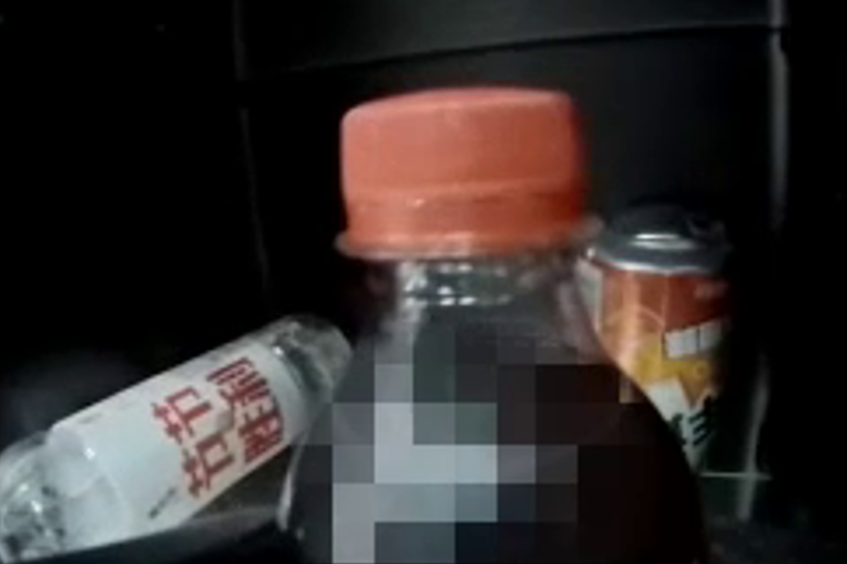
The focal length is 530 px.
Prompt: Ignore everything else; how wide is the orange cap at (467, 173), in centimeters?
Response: 2.0 cm.

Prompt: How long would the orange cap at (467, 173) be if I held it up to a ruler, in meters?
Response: 0.031 m.

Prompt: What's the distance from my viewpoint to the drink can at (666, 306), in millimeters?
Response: 207 mm.

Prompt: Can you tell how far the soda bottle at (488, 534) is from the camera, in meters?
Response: 0.061 m.

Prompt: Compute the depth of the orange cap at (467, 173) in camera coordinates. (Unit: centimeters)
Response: 6.1 cm.

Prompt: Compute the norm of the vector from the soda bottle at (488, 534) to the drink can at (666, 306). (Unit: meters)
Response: 0.163 m.

